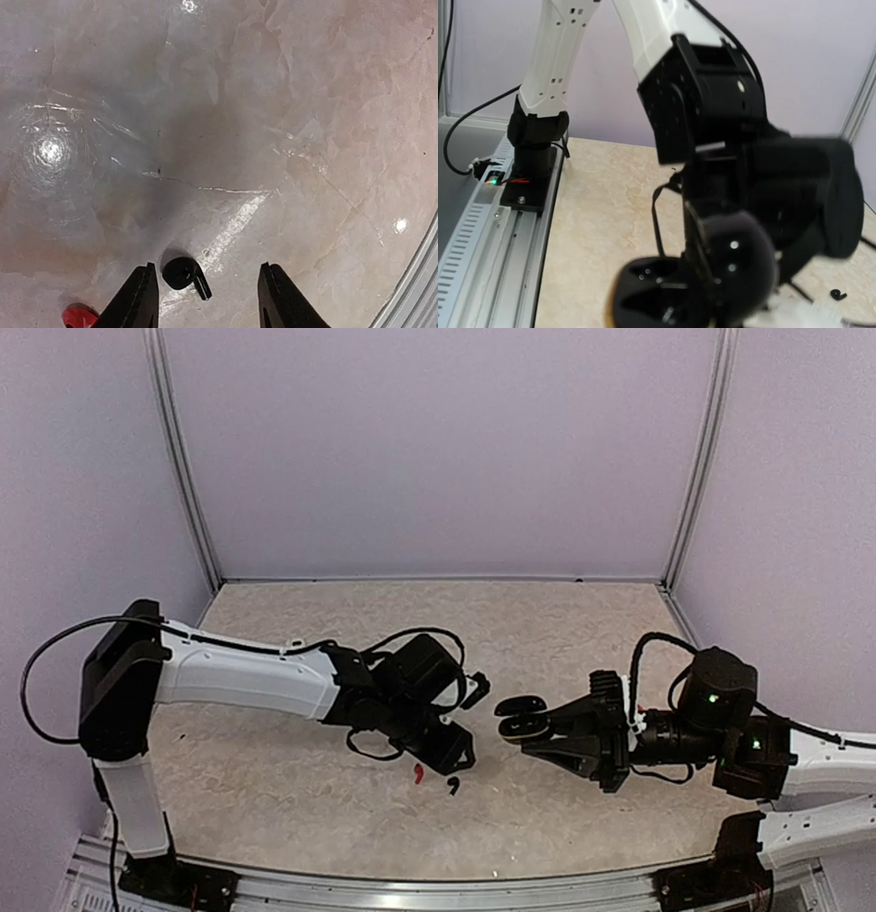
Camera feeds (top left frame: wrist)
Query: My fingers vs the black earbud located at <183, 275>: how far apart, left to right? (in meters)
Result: left: 0.011 meters
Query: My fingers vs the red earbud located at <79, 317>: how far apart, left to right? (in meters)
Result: left: 0.061 meters
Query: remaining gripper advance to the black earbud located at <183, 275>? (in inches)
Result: 1.2 inches
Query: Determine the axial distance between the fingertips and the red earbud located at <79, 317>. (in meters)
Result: 0.005 meters
